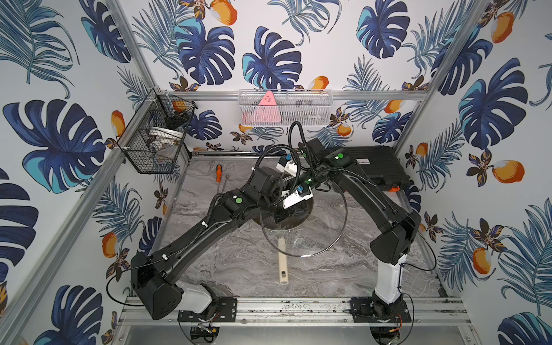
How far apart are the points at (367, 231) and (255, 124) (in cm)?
68.7
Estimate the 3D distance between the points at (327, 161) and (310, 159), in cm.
7.6
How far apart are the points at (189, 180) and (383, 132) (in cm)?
106.5
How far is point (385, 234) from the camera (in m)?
0.488
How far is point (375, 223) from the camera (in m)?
0.525
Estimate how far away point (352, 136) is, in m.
1.155
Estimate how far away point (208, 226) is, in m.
0.467
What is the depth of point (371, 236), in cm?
94.3
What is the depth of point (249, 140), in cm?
119.3
